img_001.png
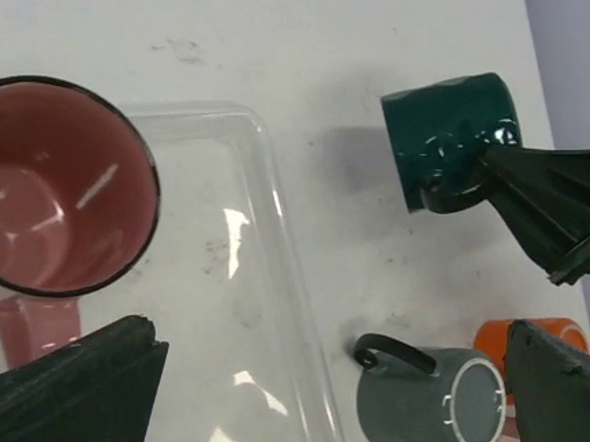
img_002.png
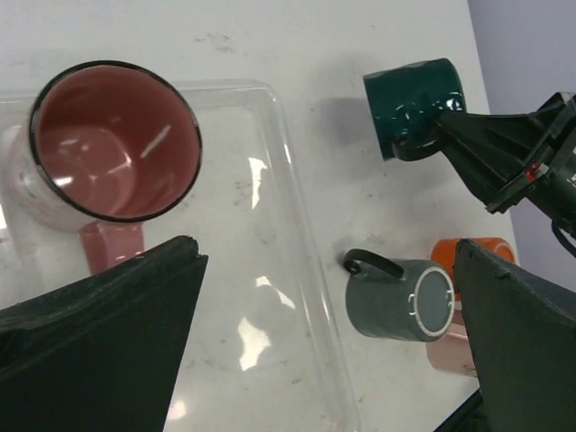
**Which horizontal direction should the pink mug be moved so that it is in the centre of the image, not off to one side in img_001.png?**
Right

